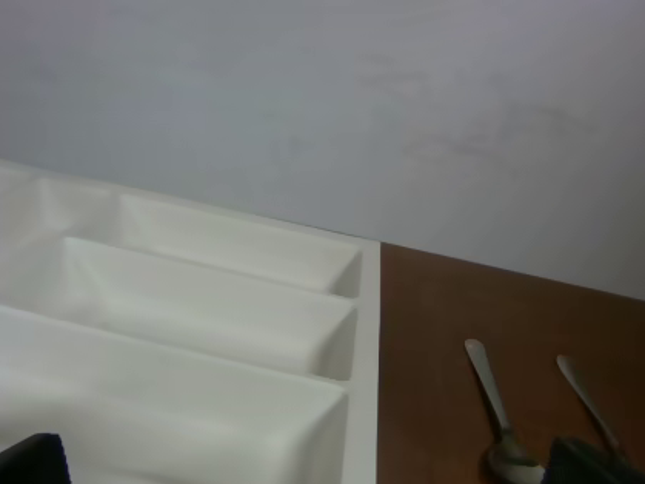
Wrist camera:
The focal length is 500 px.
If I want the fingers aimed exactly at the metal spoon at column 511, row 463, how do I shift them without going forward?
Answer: Right: 13.8 cm and down: 17.6 cm.
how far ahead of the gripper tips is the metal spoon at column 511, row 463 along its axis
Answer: About 17.5 cm.
